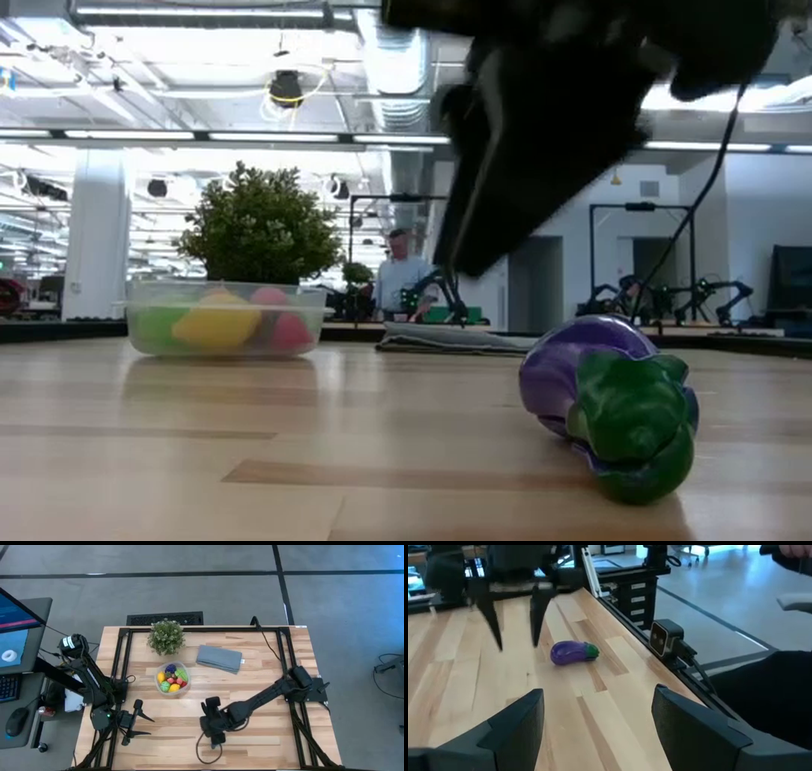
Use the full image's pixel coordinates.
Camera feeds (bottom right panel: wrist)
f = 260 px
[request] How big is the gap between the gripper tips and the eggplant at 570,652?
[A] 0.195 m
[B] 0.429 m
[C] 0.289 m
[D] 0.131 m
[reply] C
